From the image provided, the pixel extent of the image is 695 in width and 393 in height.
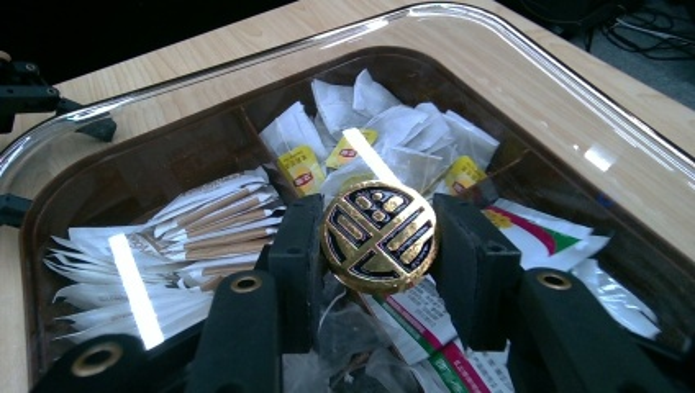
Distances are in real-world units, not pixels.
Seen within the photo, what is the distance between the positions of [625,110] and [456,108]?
0.174m

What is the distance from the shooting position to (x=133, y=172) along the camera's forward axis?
216 millimetres

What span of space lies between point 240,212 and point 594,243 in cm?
18.1

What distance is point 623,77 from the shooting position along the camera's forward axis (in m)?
0.318

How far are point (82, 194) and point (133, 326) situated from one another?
9.3 centimetres

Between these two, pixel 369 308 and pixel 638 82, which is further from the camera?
pixel 638 82

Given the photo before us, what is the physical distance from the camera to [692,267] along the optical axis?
0.493 ft

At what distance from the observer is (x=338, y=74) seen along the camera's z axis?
0.248 metres

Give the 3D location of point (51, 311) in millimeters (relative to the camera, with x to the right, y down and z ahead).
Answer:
(-131, 52, 157)

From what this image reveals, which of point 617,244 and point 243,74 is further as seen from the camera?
point 243,74

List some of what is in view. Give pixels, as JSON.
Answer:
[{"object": "clear lid", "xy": [525, 90]}]

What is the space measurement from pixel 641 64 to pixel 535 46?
4.651ft

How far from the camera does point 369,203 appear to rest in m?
0.097

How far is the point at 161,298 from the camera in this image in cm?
16.1

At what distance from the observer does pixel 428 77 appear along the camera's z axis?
0.244m

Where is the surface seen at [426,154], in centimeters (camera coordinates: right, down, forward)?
(4.6, -2.4, 20.7)

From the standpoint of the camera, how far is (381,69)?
0.258 metres

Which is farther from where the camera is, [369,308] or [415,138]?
[415,138]
